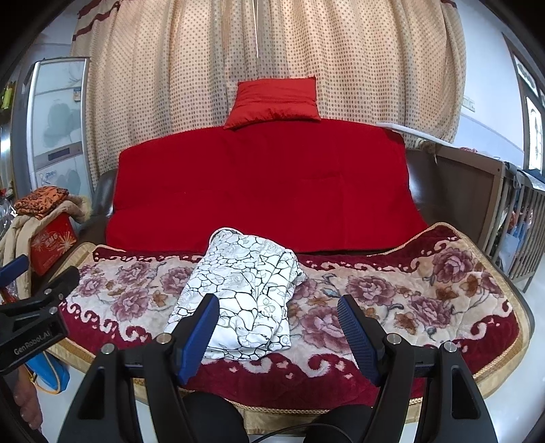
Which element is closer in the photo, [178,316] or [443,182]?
[178,316]

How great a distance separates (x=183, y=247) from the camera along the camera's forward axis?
0.745m

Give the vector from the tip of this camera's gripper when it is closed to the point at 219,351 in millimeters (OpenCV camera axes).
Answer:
(-101, 158, 193)

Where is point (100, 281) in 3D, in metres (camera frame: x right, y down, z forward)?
(-0.641, 0.151, 0.555)

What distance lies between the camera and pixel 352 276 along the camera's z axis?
0.560 m

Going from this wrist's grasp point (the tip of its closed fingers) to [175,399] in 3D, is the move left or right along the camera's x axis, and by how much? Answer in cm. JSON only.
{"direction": "left", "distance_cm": 3.5}

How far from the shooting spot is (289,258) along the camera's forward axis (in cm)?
48.3

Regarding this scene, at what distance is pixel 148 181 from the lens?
0.830 meters

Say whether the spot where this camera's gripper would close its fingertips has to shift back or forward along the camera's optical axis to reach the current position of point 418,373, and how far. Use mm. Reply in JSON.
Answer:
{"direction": "back", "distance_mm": 68}

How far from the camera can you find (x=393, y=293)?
0.480 m

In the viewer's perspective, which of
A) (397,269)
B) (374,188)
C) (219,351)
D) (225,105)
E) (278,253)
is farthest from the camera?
(225,105)

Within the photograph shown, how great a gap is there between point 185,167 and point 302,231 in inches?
22.45

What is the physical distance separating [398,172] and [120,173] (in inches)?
53.28

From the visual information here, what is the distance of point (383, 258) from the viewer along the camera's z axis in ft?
2.146

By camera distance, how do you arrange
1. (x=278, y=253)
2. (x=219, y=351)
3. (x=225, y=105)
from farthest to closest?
(x=225, y=105) > (x=278, y=253) > (x=219, y=351)

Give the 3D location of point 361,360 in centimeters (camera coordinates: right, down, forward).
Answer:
(4.0, 5.6, 8.1)

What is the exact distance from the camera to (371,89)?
0.814 metres

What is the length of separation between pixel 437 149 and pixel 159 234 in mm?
1384

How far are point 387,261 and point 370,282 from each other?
6.47 inches

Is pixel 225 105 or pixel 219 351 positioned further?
pixel 225 105

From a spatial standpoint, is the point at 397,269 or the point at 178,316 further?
the point at 397,269

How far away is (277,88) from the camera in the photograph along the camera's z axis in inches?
33.07

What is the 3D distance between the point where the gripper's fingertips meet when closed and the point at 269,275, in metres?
0.294

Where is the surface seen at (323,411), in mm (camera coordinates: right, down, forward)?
(81, 296, 269)

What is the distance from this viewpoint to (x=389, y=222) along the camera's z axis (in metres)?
0.707

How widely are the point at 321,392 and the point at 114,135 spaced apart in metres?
1.615

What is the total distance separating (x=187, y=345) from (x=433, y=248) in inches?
28.21
